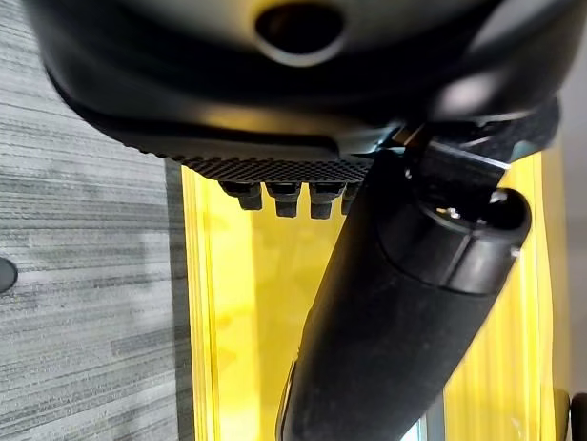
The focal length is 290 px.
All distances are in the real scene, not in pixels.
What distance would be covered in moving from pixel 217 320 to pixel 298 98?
44.6 cm

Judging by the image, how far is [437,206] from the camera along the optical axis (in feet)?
0.202

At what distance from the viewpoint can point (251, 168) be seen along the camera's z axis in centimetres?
8.9

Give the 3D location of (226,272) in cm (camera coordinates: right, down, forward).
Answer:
(-10.5, 8.3, 46.2)

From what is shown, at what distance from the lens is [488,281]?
0.062m

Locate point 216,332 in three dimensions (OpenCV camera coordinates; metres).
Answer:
(-0.116, 0.172, 0.444)

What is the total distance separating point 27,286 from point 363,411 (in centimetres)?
57.8

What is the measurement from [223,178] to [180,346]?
2.021 ft

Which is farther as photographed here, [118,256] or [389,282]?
[118,256]

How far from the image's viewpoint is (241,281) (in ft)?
1.576

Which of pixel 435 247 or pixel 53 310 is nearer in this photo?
pixel 435 247

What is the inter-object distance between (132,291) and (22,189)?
23.3 cm

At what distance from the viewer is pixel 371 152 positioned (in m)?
0.071

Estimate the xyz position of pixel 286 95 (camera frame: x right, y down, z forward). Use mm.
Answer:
(-1, -23, 54)

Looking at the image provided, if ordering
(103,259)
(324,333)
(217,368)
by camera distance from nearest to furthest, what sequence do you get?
(324,333) < (217,368) < (103,259)

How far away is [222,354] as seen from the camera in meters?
0.447

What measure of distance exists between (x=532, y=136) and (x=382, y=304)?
0.049 metres

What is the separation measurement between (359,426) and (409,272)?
2.10 inches

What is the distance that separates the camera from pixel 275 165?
8.7 centimetres

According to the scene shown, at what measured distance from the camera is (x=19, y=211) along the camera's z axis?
1.533 feet

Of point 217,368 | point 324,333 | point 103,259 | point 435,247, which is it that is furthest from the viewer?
point 103,259

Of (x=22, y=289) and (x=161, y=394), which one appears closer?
(x=22, y=289)

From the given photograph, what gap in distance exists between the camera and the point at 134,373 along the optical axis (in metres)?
0.549
